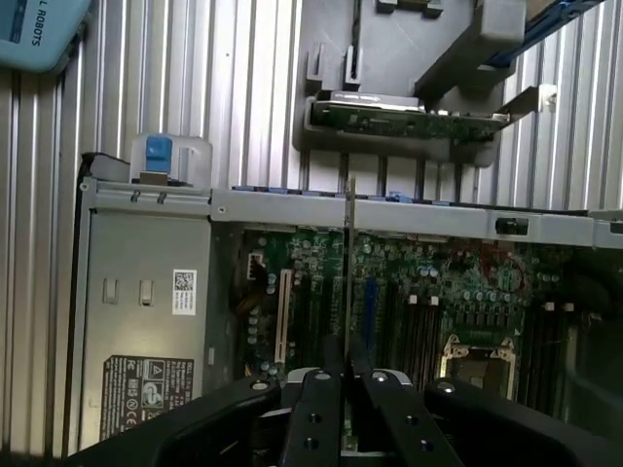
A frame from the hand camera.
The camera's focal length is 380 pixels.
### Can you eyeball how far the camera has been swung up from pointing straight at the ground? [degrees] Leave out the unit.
4

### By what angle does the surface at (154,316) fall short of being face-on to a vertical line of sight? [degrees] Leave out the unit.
2

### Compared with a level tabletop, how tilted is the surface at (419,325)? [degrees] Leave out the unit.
2

